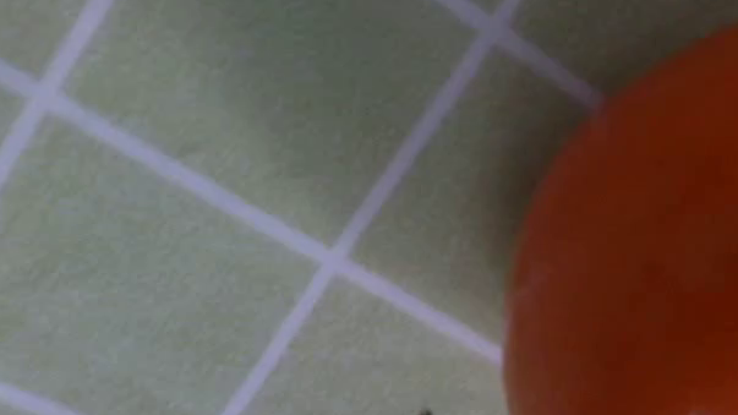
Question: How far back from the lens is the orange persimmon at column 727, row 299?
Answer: 11.3 cm.

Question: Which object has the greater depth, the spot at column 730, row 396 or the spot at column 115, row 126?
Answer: The spot at column 115, row 126.

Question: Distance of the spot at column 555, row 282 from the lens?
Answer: 12.8 cm.

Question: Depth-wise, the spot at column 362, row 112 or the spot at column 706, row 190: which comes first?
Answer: The spot at column 706, row 190.

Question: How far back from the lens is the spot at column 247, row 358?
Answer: 16.0 cm.

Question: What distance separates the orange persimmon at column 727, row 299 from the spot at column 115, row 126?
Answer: 7.9 cm.

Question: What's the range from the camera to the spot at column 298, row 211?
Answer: 15.5 cm.

